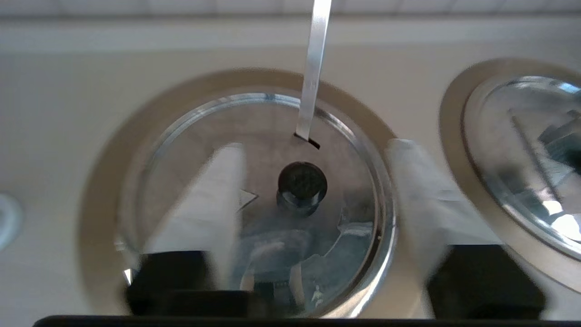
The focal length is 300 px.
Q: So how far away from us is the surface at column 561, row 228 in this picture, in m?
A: Approximately 0.291 m.
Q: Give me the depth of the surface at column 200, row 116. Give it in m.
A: Approximately 0.315 m.
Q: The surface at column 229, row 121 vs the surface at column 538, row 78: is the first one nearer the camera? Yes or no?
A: Yes.
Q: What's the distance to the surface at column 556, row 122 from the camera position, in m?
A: Approximately 0.362 m.
